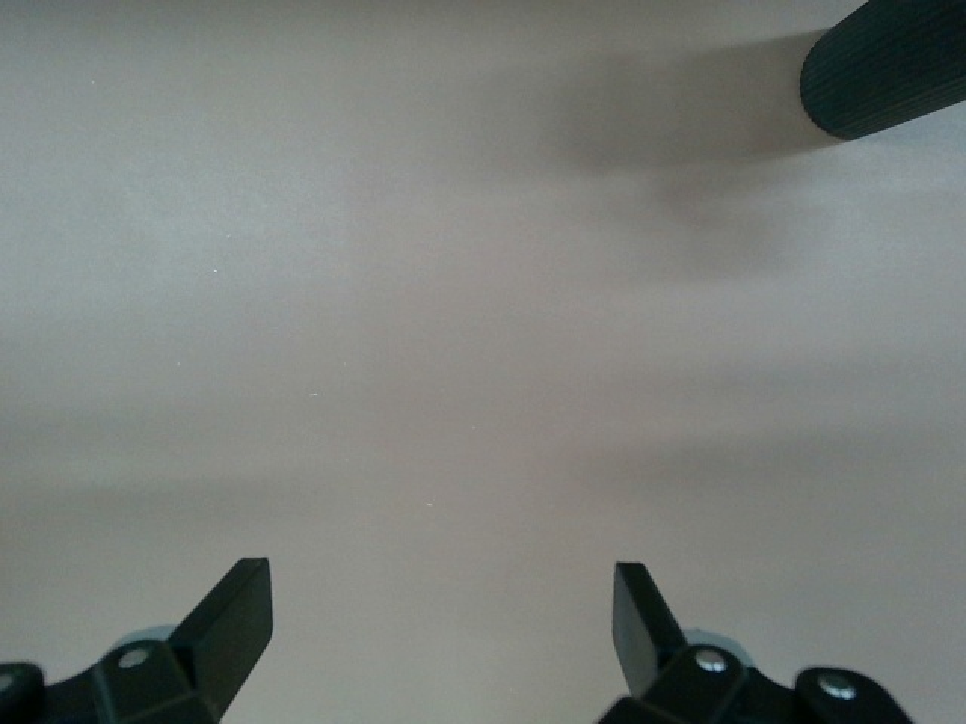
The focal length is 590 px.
The gripper should point straight at the black cylinder. How far must it move in each in-plane direction?
A. right 28 cm and up 23 cm
B. left 28 cm and down 23 cm
C. right 28 cm and down 23 cm
D. left 28 cm and up 23 cm
A
Determine the axial distance between the fingertips and the black cylinder.
A. 25 cm
B. 51 cm
A
